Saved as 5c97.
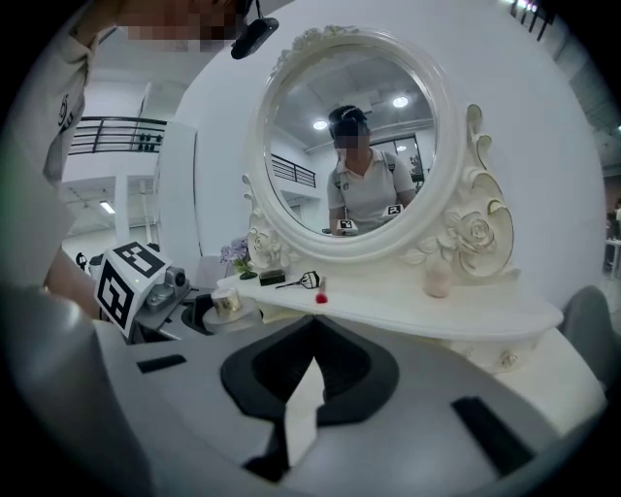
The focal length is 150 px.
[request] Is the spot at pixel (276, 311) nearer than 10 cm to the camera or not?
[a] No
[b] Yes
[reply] [a] No
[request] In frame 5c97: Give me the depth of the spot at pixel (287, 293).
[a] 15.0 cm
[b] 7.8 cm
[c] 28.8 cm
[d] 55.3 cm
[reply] [c] 28.8 cm
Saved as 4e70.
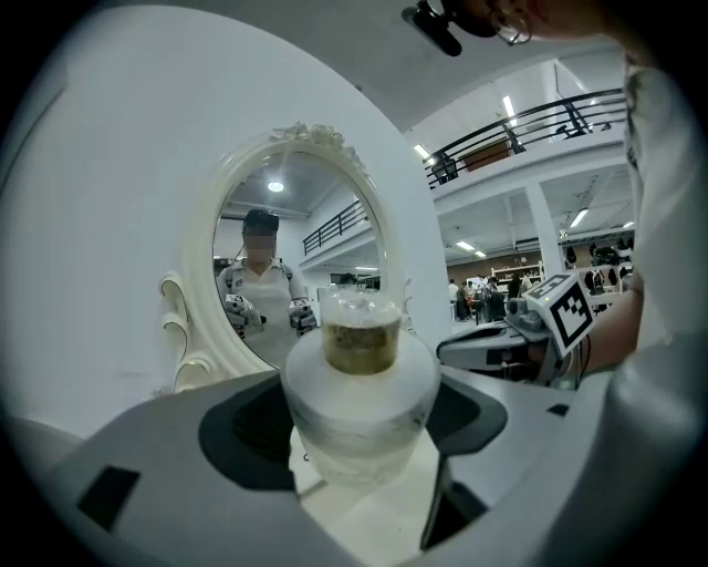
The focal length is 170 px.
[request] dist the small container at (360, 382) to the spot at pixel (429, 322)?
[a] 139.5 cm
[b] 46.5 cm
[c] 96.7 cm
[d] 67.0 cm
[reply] [d] 67.0 cm
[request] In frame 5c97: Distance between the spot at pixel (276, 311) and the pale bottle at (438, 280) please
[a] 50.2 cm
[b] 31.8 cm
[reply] [b] 31.8 cm
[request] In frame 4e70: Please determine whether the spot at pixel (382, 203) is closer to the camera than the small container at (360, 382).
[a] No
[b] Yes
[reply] [a] No
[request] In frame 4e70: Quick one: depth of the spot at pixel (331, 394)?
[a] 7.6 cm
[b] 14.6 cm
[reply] [a] 7.6 cm
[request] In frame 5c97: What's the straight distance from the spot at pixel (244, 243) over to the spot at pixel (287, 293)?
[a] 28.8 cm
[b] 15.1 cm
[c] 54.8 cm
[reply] [a] 28.8 cm
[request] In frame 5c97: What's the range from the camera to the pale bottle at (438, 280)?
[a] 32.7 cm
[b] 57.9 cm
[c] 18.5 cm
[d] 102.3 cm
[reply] [c] 18.5 cm
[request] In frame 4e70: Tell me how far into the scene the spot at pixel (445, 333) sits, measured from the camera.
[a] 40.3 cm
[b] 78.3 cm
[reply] [b] 78.3 cm
